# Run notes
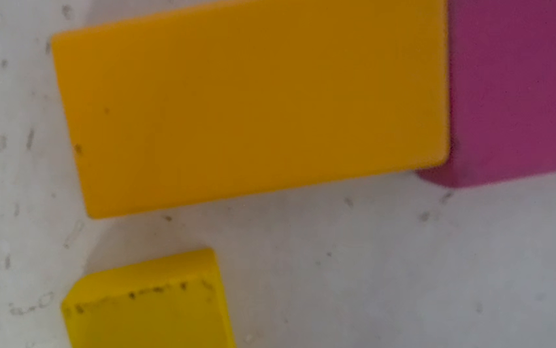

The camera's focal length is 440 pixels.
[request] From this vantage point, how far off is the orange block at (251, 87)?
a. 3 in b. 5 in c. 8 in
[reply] a
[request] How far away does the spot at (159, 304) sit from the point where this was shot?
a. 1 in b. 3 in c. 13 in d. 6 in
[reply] b
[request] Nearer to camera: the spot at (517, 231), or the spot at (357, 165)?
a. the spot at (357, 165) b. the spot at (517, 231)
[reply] a
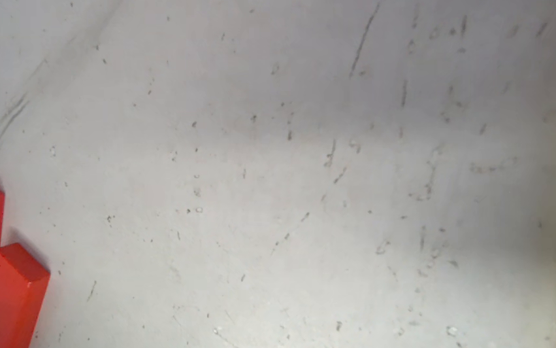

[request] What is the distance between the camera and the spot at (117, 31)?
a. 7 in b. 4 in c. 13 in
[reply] a
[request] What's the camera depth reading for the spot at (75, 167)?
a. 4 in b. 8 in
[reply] b
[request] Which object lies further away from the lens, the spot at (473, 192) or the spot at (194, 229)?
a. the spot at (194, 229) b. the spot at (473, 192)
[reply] a
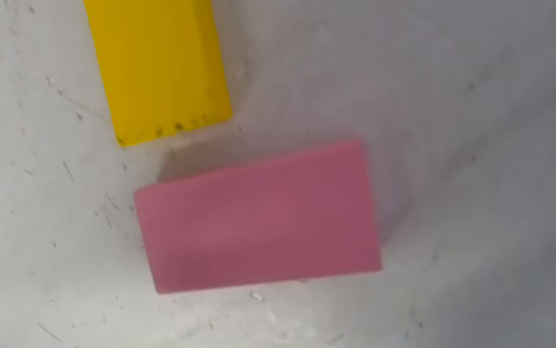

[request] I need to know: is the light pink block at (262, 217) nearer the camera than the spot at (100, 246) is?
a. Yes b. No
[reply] a
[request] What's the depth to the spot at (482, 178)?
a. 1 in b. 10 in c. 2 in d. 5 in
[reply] d
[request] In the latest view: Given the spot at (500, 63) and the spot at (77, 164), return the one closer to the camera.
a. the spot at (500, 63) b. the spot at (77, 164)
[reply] a
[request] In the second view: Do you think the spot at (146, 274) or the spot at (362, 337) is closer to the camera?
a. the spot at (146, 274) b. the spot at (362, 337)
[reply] b
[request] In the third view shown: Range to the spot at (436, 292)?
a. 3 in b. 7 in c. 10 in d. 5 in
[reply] d
